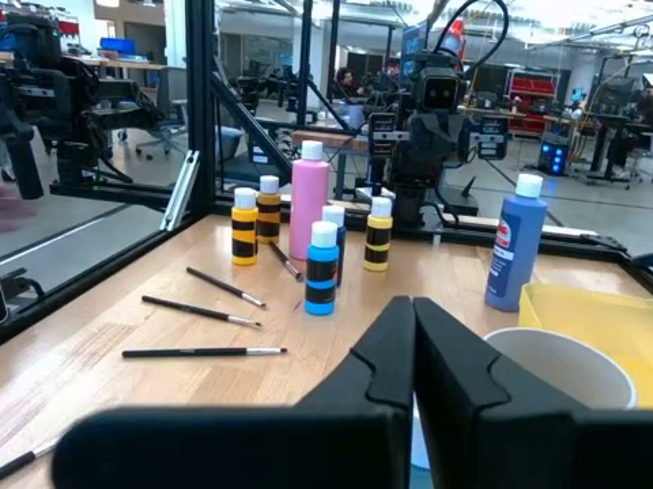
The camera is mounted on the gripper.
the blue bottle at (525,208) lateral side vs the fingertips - Right.
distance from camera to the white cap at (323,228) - 46.2cm.
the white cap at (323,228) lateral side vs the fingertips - Left.
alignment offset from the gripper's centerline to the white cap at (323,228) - 6.4cm to the left, then 9.5cm down.
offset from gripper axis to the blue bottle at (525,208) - 16.1cm to the right, then 8.5cm down.
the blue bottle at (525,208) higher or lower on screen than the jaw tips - Higher.
